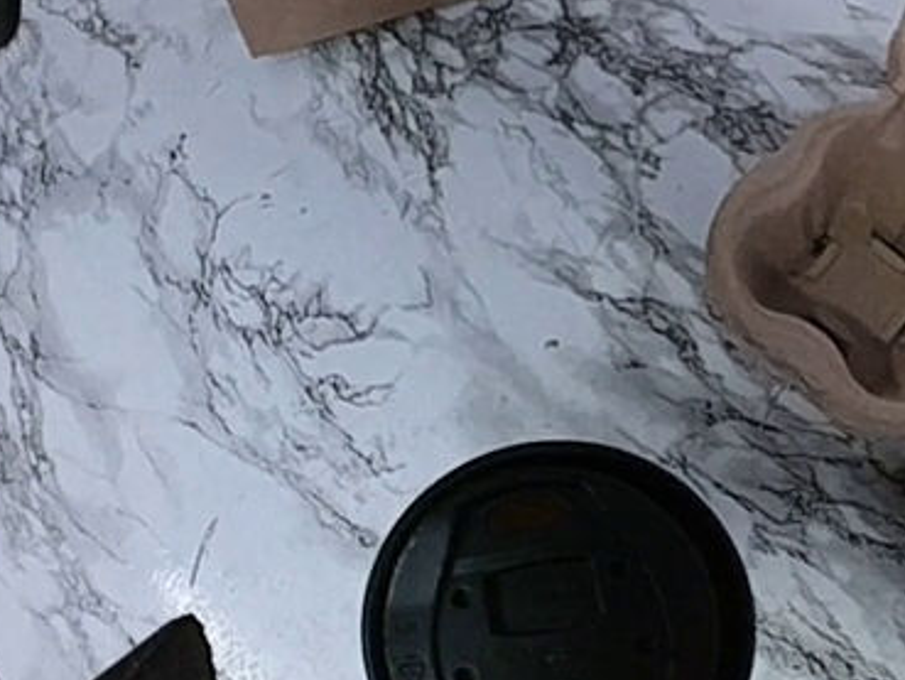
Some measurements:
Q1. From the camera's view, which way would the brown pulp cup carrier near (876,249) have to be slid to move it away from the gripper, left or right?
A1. right

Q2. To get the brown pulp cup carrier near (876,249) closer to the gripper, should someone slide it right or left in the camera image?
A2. left

